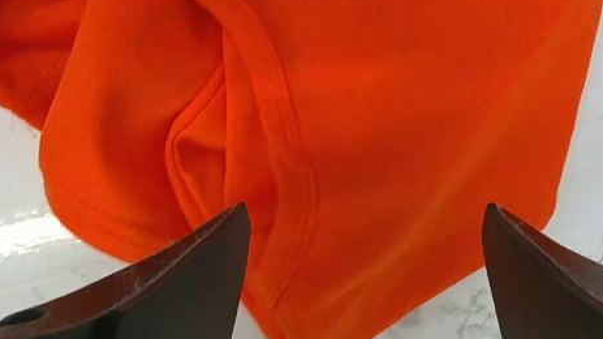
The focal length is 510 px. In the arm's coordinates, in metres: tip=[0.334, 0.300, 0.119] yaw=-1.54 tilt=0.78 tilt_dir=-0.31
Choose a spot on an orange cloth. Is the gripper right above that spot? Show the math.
Orange cloth: pixel (334, 34)
Going straight down, the gripper lands at: (321, 187)
Gap right in the picture ≈ 0.010 m
Gap up in the picture ≈ 0.060 m
Picture right, in the arm's axes = (cos(yaw), sin(yaw)) = (cos(-1.54), sin(-1.54)) = (0.031, -1.000)
Picture up, in the arm's axes = (-sin(yaw), cos(yaw)) = (1.000, 0.031)
Move = gap right × picture right + gap up × picture up = 0.010 × (0.031, -1.000) + 0.060 × (1.000, 0.031) = (0.060, -0.008) m
Goal = tip + move = (0.334, 0.300) + (0.060, -0.008) = (0.394, 0.292) m
Length of the move = √(0.060² + (-0.008)²) = 0.061 m
Lined up (within 0.02 m)? 0.061 ≥ 0.02, so no
